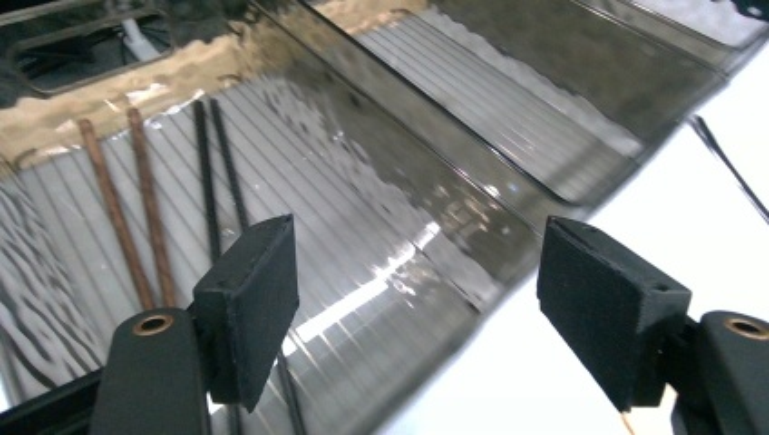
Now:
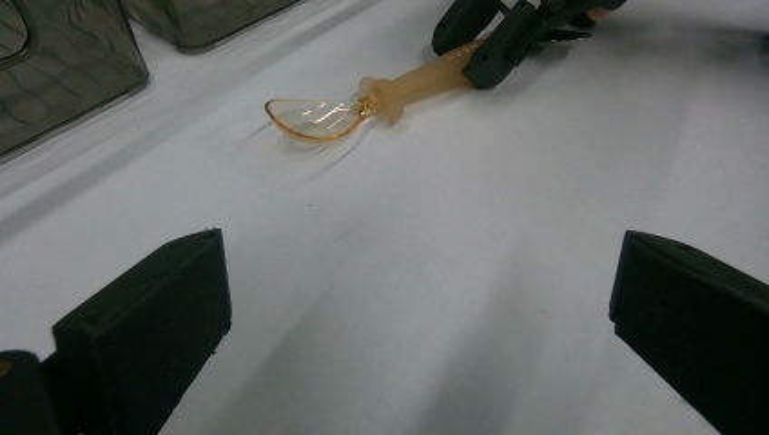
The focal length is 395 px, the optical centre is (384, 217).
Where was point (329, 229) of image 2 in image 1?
out of view
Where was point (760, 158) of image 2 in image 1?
out of view
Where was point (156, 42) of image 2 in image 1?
[473, 264]
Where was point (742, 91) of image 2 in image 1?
out of view
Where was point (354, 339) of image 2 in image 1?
out of view
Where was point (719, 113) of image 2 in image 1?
out of view
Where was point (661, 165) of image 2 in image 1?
out of view
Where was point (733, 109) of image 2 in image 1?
out of view
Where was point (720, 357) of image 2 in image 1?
on the gripper
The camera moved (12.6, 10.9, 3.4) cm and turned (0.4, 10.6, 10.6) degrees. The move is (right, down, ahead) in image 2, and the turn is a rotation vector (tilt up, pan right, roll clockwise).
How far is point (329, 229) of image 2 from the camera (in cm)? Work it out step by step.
Same point in image 1: out of view, so can't triangulate
Depth by eye ≈ 14.3 cm
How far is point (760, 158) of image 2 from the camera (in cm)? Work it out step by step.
Same point in image 1: out of view, so can't triangulate
Depth by eye ≈ 20.0 cm
